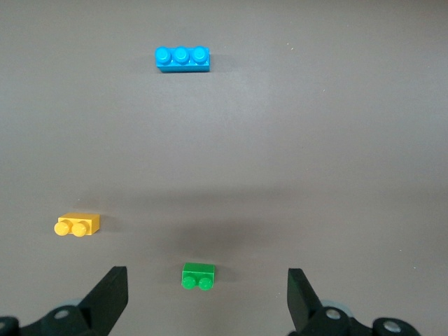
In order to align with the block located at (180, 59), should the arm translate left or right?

left

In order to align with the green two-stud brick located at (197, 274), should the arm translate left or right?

left

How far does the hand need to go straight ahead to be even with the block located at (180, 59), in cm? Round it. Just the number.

32

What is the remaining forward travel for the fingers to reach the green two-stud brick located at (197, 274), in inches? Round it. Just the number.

14

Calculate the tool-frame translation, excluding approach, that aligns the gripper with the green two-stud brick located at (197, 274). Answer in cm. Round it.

5 left and 17 down

